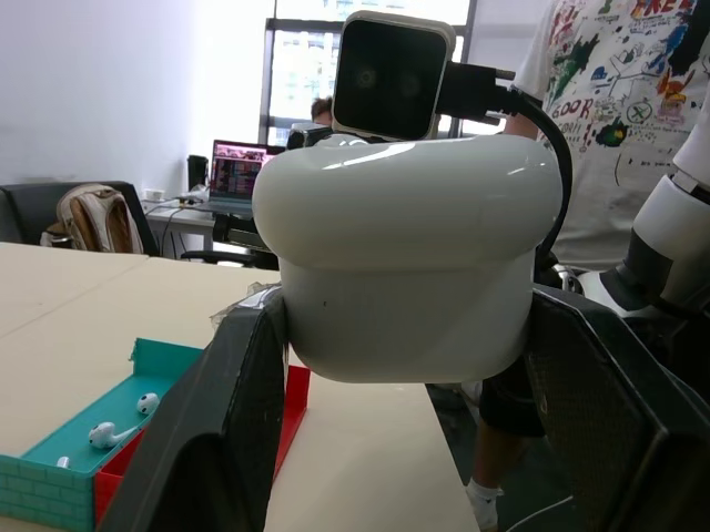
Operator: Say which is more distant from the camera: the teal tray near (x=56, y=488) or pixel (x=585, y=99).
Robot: Pixel (x=585, y=99)
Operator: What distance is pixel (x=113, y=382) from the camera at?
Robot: Around 34.6 cm
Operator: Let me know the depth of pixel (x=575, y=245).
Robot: Around 77.5 cm
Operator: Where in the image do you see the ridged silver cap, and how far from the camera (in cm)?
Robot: Not visible
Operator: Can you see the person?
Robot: Yes
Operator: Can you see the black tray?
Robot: No
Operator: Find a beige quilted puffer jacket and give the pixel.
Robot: Not in this picture
